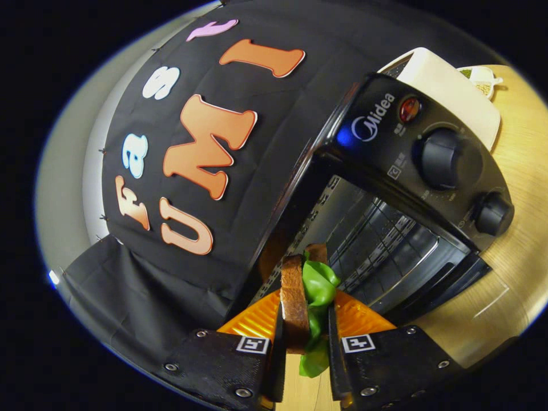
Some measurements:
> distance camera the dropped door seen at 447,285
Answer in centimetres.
Approximately 9.6 centimetres
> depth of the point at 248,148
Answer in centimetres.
Approximately 54.1 centimetres
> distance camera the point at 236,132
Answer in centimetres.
Approximately 52.6 centimetres
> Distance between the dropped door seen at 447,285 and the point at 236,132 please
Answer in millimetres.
Approximately 611 millimetres
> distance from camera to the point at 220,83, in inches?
Approximately 18.3 inches
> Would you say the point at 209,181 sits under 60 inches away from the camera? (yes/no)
Yes
